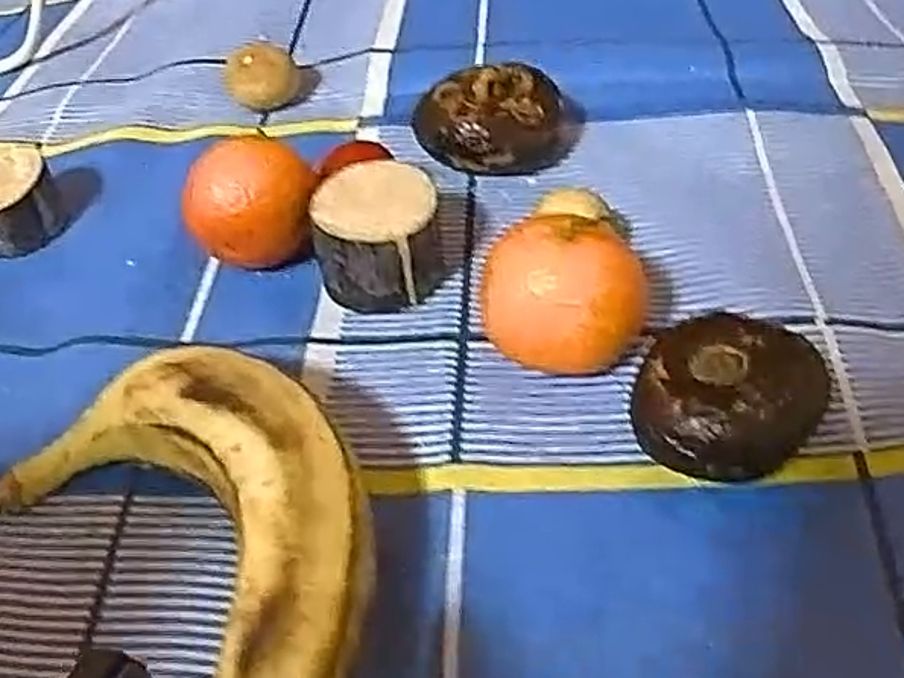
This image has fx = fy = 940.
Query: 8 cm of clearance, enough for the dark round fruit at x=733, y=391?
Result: yes
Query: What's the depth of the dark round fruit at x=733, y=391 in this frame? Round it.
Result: ~20 cm
